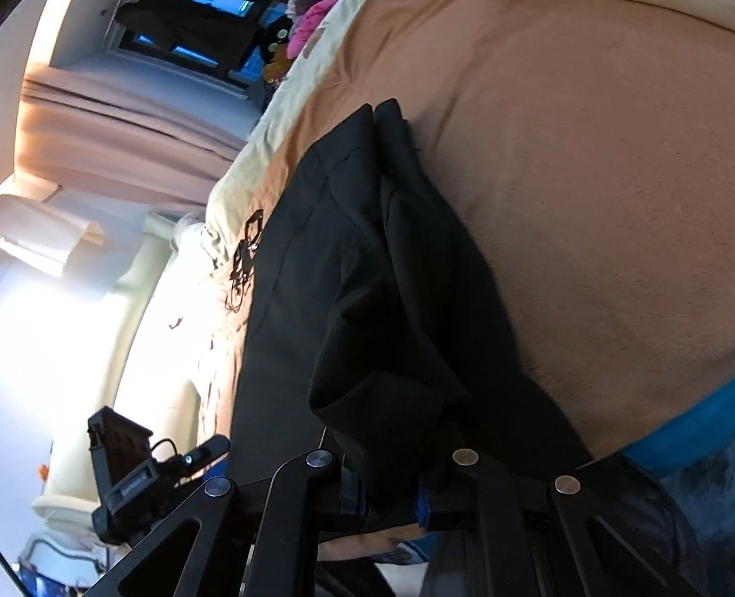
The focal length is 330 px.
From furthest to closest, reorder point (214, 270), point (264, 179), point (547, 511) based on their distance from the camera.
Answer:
point (214, 270) → point (264, 179) → point (547, 511)

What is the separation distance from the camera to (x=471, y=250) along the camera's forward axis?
178mm

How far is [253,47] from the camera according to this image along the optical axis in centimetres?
164.6

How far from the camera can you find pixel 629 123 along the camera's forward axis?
4.38 inches

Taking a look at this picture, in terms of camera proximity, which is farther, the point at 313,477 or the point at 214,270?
the point at 214,270

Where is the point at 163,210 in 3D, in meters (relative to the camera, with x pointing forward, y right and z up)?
(1.777, -1.297, 0.558)

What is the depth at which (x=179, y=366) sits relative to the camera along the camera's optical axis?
127.2cm

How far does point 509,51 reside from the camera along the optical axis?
0.708 ft

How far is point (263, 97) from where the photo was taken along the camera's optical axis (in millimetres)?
1915

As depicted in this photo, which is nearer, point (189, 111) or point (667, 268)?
point (667, 268)

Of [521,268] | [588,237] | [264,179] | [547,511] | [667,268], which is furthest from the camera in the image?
[264,179]

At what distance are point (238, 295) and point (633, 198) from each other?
1.12 metres

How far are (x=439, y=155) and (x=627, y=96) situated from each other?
168 mm

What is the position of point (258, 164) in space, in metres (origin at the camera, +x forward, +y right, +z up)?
(1.222, -0.441, 0.537)

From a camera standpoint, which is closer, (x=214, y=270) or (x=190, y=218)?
(x=214, y=270)

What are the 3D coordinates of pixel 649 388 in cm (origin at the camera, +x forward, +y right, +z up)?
(8.3, 9.9, -3.1)

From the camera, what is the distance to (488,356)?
0.480 feet

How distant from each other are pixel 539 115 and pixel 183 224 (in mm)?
1940

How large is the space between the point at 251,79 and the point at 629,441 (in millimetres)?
2827

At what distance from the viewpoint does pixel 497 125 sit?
0.21 m

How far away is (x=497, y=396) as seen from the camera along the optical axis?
13.6 cm

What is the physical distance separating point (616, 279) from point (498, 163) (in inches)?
4.75

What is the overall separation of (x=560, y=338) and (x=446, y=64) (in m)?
0.36
